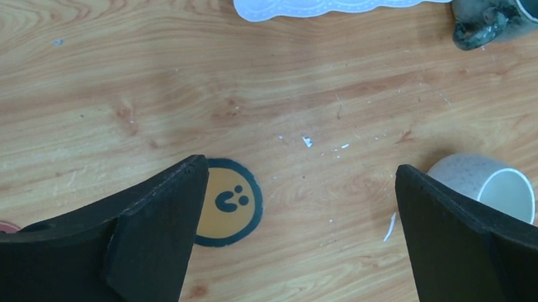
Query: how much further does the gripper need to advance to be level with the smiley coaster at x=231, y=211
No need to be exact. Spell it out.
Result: sixty-nine millimetres
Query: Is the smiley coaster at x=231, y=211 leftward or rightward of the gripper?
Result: left
